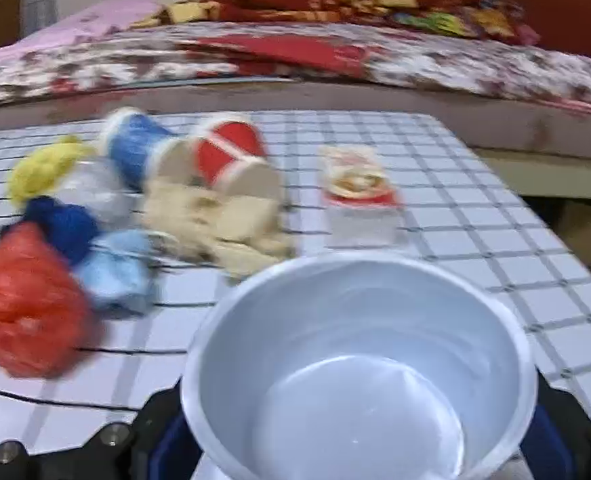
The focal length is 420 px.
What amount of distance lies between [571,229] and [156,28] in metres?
1.267

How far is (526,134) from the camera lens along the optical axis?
681 millimetres

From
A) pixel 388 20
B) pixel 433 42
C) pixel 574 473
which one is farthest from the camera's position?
pixel 388 20

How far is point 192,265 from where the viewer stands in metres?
0.272

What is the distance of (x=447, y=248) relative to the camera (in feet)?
0.935

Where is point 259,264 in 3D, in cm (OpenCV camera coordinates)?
(-2.2, 1.5, 25.2)

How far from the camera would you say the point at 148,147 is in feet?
1.087

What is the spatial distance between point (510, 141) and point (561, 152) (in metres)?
0.137

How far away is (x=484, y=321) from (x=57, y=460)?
0.110m

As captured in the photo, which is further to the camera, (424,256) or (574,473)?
(424,256)

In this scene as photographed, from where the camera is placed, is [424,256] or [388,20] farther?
[388,20]

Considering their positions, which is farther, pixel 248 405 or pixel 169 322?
pixel 169 322

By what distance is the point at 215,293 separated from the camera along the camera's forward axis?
9.78 inches

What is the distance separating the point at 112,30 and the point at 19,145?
79.7cm

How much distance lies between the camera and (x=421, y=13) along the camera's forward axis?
124.8cm

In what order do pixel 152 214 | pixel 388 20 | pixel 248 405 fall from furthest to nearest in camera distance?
pixel 388 20
pixel 152 214
pixel 248 405

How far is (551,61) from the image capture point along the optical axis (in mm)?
672

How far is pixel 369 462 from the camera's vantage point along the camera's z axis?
10.1 centimetres

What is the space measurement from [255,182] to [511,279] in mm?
193

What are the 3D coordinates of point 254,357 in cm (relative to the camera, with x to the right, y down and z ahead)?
(-1.2, 3.2, 11.0)

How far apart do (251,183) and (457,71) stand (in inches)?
20.33

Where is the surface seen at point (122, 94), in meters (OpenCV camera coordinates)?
(-0.288, -0.232, 0.606)

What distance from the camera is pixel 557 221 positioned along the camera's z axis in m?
0.909
